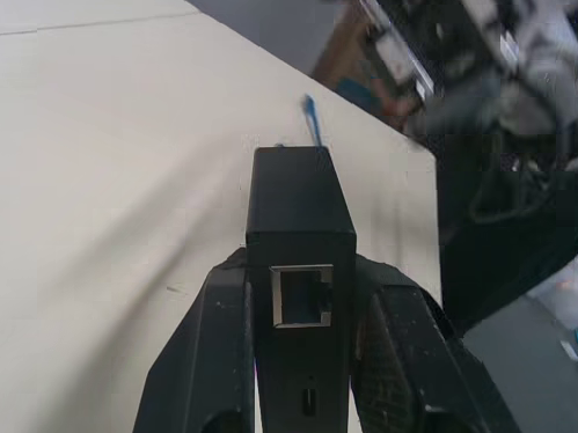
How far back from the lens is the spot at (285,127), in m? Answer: 0.48 meters.
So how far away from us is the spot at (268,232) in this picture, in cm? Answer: 8 centimeters.
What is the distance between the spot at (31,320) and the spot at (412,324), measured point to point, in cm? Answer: 16 centimeters.
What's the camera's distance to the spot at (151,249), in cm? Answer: 24 centimeters.
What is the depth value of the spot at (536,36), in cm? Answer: 18 centimeters.
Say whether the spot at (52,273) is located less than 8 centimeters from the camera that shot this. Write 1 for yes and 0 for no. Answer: 0
